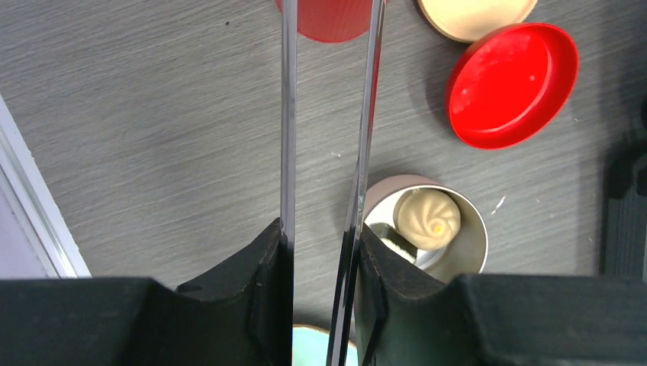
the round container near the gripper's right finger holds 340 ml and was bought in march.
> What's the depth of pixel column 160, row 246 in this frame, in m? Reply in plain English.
Roughly 0.335 m from the viewpoint.
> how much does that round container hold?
340 ml
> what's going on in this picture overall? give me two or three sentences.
a gripper with two thin metallic fingers is hovering over a grey wood-grain surface. a few dishes and round containers are spread around it, and there's a dark object along the right edge.
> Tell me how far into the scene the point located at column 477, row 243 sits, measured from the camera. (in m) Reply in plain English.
Somewhere near 0.296 m.
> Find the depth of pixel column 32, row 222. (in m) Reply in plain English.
Roughly 0.327 m from the viewpoint.
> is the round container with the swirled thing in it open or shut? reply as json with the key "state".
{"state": "open"}
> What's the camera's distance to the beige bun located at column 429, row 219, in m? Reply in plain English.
Roughly 0.300 m.
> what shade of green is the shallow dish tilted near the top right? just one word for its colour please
red
